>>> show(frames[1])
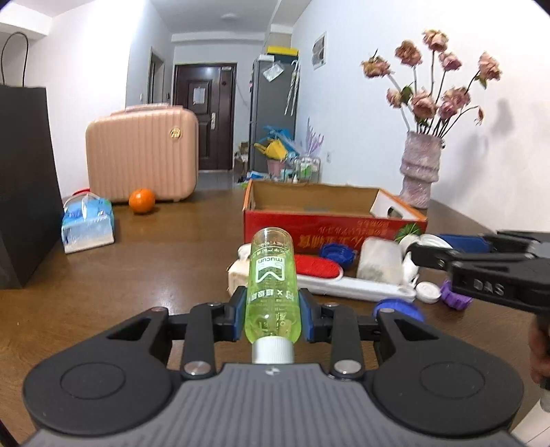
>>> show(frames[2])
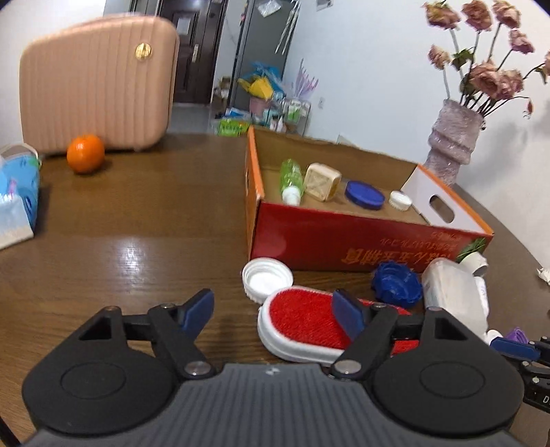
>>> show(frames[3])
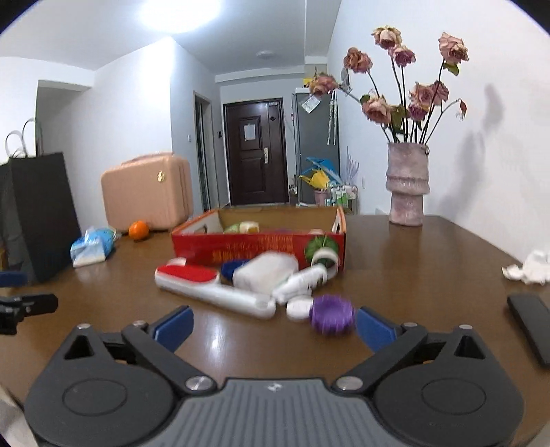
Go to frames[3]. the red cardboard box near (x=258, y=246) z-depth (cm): 43.5
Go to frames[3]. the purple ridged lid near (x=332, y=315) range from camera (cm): 27.9
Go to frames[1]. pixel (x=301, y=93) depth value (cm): 271.5
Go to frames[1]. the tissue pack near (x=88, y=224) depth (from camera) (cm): 35.9
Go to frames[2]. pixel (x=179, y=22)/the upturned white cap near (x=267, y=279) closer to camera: upturned white cap near (x=267, y=279)
